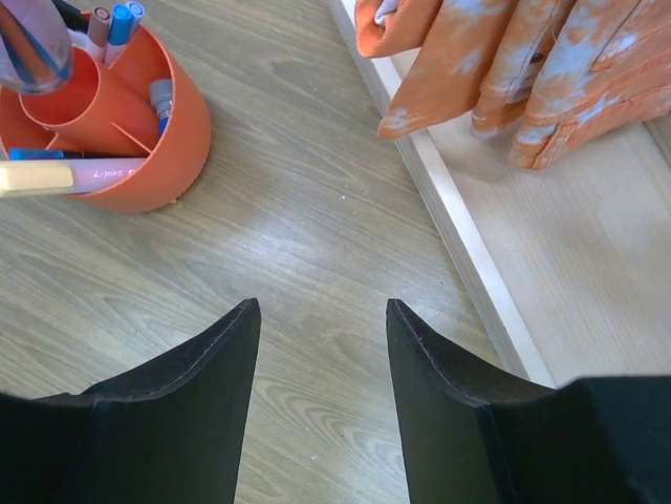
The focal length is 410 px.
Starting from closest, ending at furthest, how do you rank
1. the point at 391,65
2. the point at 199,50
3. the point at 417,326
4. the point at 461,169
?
the point at 417,326 → the point at 391,65 → the point at 461,169 → the point at 199,50

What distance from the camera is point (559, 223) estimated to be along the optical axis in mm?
375

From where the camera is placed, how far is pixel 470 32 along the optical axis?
210 mm

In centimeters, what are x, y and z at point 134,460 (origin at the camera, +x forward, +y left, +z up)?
(6.1, 3.0, -3.1)

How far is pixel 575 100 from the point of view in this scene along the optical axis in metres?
0.25

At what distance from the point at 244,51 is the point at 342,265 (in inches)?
9.47

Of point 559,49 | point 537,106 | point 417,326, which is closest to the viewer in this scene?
point 417,326

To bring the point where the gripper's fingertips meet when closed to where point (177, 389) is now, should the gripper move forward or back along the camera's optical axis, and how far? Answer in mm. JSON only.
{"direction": "back", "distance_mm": 74}

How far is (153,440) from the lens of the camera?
0.07 meters

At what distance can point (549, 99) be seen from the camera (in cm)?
23.9

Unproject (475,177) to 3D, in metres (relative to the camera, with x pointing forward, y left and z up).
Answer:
(0.384, -0.128, 0.071)

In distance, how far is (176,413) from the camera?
0.244 ft

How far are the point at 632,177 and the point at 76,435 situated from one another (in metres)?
0.46

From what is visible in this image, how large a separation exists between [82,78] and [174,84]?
0.08m

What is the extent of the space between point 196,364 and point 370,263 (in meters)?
0.30

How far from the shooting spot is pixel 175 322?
1.256 feet

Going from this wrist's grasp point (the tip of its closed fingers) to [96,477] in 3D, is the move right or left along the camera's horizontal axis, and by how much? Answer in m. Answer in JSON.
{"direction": "left", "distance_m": 0.027}

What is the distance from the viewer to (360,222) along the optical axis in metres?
0.39

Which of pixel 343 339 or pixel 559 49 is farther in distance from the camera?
pixel 343 339

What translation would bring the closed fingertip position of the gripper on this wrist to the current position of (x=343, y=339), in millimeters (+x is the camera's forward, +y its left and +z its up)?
(225, -11, -58)

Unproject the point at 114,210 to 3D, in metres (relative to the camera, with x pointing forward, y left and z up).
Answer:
(0.366, 0.200, 0.039)

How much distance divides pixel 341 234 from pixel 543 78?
0.21 m

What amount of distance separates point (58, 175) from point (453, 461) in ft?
1.00

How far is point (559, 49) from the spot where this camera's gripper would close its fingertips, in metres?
0.17

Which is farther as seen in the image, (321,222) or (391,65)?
(321,222)

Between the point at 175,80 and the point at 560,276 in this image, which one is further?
the point at 560,276

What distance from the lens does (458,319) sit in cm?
37.2
